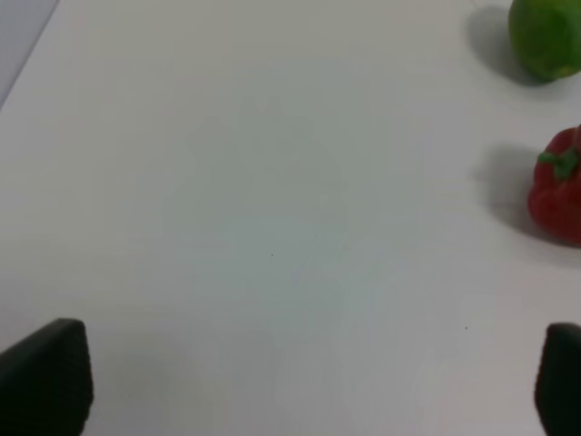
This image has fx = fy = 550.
**Need the farther of the spot at (375, 72) and the spot at (526, 369) from the camera.**
The spot at (375, 72)

**Please tell me whether the spot at (342, 72) or the spot at (349, 256) is farther from the camera.**
The spot at (342, 72)

**In three-dimensional space, how far apart are the spot at (526, 369) and the spot at (375, 72) in cm?**
26.9 centimeters

**What depth does the camera see the spot at (483, 161) at in cm?**
43.7 centimeters

**What's the depth of the spot at (177, 106) in this frame in cm?**
45.2 centimeters

